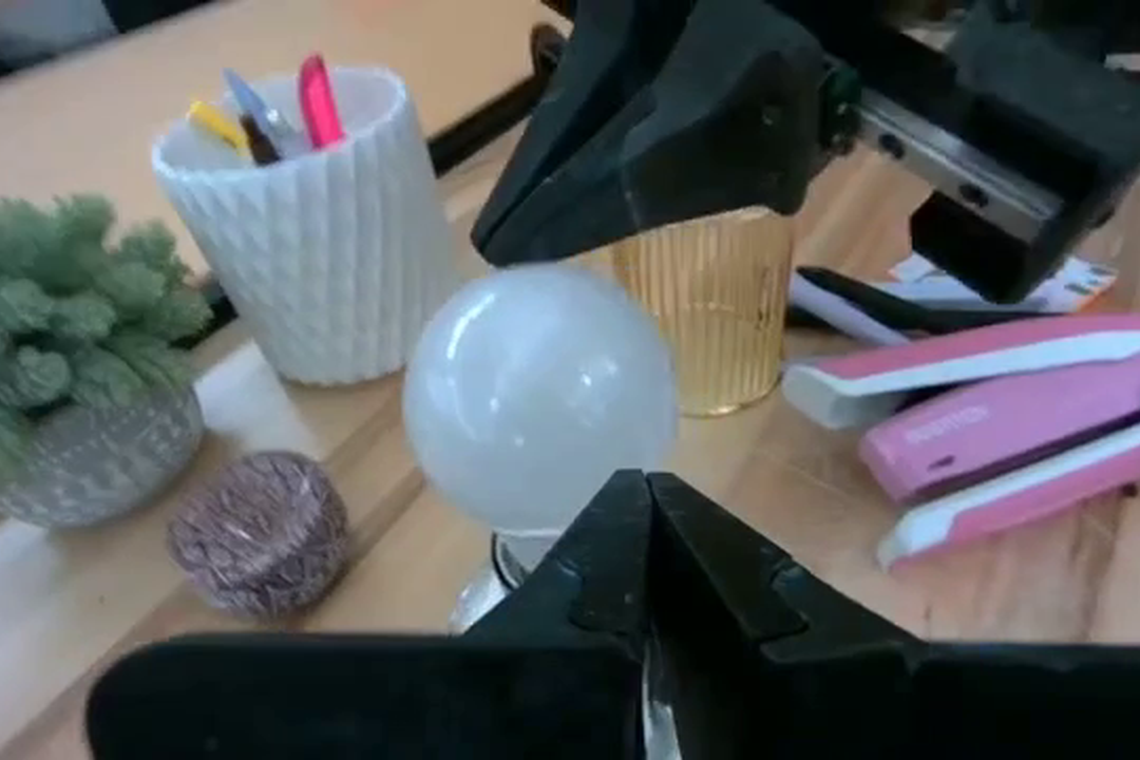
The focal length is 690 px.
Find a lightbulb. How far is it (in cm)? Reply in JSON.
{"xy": [541, 376], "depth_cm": 13.6}
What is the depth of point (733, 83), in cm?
14.5
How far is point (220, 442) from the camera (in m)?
0.338
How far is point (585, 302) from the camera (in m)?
0.144
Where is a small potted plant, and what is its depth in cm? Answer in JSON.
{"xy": [39, 313], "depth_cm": 23.8}
